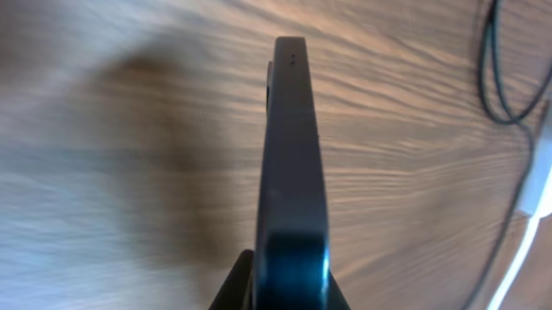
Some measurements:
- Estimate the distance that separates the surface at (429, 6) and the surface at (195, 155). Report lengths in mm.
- 180 mm
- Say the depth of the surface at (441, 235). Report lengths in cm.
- 34.3 cm
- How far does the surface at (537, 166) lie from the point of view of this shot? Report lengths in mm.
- 424 mm
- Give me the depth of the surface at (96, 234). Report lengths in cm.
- 14.5 cm
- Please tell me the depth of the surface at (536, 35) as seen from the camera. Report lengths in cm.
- 32.9 cm
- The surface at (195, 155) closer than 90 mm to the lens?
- No
